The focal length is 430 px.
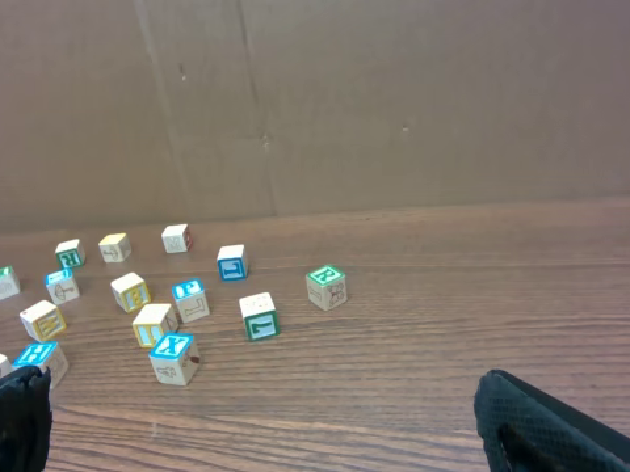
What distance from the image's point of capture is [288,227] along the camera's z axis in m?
0.610

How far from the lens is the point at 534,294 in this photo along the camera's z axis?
0.413 m

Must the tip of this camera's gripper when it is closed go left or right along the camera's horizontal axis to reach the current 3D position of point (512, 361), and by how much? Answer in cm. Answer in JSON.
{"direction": "right", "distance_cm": 16.0}

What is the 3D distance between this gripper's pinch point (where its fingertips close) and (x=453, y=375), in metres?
0.273

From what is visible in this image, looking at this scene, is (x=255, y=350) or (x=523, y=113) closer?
(x=255, y=350)

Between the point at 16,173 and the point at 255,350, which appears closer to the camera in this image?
the point at 255,350

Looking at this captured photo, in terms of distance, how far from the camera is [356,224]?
1.943ft

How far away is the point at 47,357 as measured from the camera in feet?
1.163

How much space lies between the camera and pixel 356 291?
0.447m

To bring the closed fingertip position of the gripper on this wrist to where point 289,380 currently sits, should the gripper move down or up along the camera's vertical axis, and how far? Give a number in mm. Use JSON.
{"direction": "down", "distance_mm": 83}

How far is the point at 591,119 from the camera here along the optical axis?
542mm

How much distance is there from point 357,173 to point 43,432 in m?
0.549

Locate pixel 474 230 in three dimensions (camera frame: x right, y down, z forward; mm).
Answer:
(192, -7, 538)

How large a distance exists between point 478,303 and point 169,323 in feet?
0.955

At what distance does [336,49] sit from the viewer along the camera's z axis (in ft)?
1.764

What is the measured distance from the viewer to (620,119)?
538 mm

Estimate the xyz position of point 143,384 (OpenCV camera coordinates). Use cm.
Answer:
(-14.8, 12.9, 35.4)

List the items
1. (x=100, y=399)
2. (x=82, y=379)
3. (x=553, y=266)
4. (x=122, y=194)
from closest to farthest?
(x=100, y=399)
(x=82, y=379)
(x=553, y=266)
(x=122, y=194)

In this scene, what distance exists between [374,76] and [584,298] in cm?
33.9

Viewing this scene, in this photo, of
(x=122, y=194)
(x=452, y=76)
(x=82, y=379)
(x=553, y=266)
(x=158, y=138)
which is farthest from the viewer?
(x=122, y=194)

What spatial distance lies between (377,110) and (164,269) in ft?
1.137

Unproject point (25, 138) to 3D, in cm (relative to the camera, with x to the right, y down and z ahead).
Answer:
(-48.9, -16.6, 67.0)

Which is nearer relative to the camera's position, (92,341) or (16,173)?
(92,341)

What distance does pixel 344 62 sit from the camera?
0.543m

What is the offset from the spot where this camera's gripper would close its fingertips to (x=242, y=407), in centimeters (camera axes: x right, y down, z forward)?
(-4.7, 9.8, 23.0)

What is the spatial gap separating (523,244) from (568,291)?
0.094 meters

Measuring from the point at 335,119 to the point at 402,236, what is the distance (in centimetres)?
18.0
